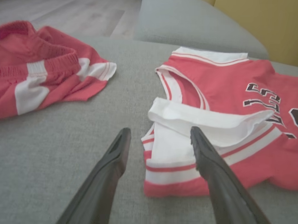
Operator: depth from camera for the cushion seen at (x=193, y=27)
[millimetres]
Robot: Approximately 590 mm
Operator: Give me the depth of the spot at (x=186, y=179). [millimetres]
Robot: Approximately 125 mm
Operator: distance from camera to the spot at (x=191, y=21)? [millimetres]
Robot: Approximately 623 mm
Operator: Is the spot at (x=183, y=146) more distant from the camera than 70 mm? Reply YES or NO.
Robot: YES
